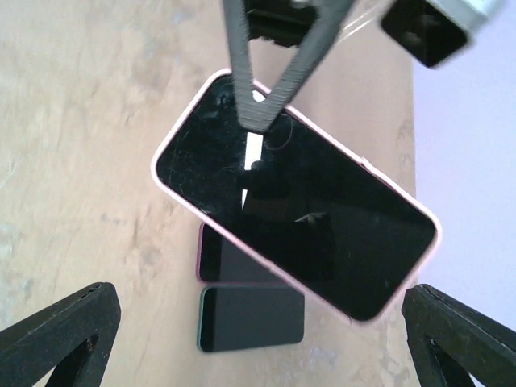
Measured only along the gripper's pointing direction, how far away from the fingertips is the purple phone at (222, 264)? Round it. 22 centimeters or so.
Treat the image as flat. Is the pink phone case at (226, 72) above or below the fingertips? The pink phone case at (226, 72) appears above the fingertips in the image.
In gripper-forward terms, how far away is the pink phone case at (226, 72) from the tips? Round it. 10 centimeters more.
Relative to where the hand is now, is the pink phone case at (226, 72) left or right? Easy: left.
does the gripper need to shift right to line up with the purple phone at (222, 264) no
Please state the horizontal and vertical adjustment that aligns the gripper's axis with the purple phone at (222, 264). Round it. It's 4 centimeters left and 16 centimeters down in the gripper's frame.
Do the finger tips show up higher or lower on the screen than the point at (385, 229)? In the shot, the finger tips appear lower than the point at (385, 229).
